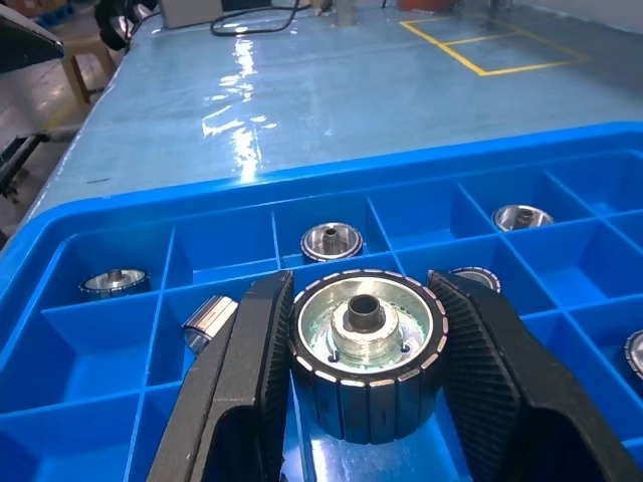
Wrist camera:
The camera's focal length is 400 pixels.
The roller measures 2.9 centimeters across.
